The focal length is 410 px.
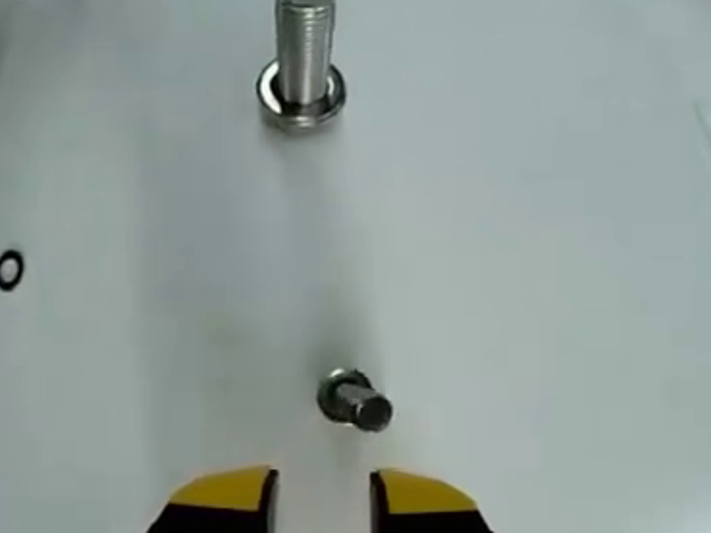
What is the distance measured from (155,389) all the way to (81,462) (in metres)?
0.047

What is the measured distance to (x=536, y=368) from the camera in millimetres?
157

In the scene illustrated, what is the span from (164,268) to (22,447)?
4.08 inches

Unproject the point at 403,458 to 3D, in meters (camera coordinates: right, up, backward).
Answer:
(0.019, -0.071, -0.140)

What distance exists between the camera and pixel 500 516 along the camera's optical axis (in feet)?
0.457

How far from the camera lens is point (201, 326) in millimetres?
142

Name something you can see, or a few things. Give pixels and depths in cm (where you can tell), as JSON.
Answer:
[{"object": "small washer", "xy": [10, 268], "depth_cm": 13.3}, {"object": "thin small bolt", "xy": [353, 397]}, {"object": "large bolt", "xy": [303, 50], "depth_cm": 12.4}]

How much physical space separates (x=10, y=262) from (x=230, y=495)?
0.481 ft

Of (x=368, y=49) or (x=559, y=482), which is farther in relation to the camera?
(x=368, y=49)

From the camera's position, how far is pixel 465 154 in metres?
0.176

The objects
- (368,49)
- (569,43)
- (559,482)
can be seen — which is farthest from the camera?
(569,43)

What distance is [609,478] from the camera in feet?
0.491

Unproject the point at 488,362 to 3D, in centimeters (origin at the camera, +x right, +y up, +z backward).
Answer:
(5.4, -3.7, -15.4)

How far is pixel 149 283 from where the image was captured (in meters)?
0.142

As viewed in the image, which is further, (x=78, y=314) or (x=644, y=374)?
(x=644, y=374)

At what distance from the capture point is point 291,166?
16.2 centimetres

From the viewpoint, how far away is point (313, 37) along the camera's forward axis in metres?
0.119

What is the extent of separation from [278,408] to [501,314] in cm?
9.5
